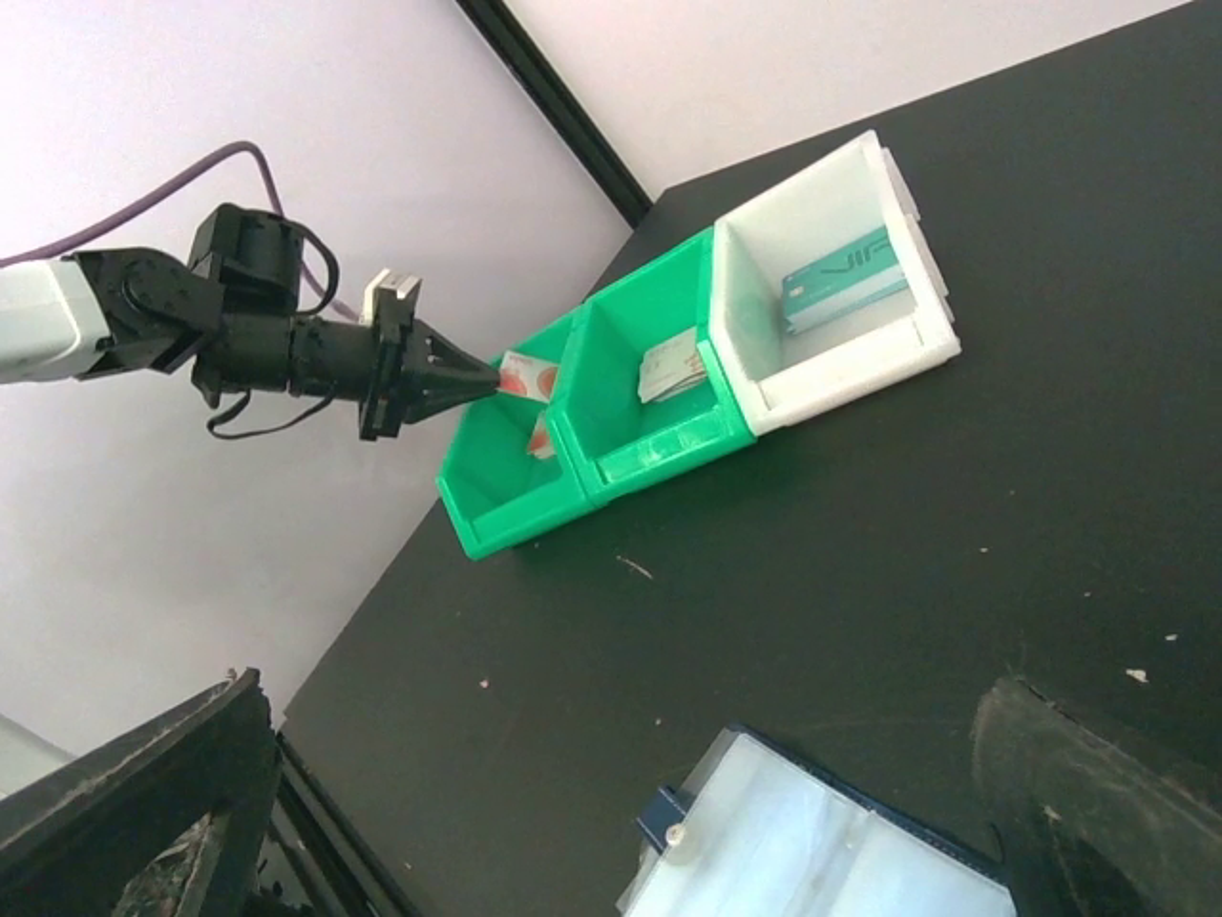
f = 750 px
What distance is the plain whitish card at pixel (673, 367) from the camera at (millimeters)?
Depth: 573 millimeters.
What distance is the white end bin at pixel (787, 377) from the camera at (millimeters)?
Depth: 423 millimeters.
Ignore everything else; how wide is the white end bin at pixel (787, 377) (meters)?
It measures about 0.123 meters.
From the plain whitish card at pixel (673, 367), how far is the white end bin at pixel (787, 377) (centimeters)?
Roughly 16.0 centimeters.
